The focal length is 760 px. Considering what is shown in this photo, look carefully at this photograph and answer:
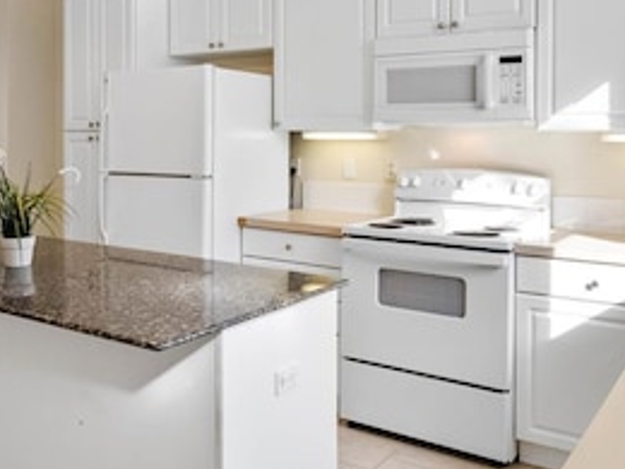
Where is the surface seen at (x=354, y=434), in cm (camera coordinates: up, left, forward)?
(-87, -17, 353)

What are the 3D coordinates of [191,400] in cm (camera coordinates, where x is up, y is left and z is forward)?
(-43, 33, 203)

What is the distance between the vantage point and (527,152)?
12.1 feet

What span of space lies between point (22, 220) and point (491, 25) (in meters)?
2.14

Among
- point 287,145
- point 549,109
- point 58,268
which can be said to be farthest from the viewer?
point 287,145

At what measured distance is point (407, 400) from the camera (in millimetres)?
3411

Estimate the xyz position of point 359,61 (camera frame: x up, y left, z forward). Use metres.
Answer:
(0.85, -0.22, 3.68)

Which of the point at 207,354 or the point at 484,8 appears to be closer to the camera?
the point at 207,354

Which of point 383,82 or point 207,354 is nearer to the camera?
point 207,354

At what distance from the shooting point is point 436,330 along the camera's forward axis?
330 centimetres

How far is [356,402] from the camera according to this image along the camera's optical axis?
3.54 meters

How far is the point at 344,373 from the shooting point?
140 inches

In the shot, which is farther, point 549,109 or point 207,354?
point 549,109

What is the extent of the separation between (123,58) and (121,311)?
101 inches

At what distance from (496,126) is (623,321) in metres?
1.01

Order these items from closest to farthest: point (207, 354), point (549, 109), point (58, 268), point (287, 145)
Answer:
1. point (207, 354)
2. point (58, 268)
3. point (549, 109)
4. point (287, 145)

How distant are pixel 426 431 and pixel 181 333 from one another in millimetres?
1864

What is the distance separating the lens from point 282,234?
3.74m

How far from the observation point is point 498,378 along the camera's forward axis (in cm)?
320

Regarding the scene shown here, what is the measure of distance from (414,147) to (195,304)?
7.02 ft

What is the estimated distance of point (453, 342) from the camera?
129 inches

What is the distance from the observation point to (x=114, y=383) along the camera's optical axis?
216cm

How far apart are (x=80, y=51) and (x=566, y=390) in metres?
3.13
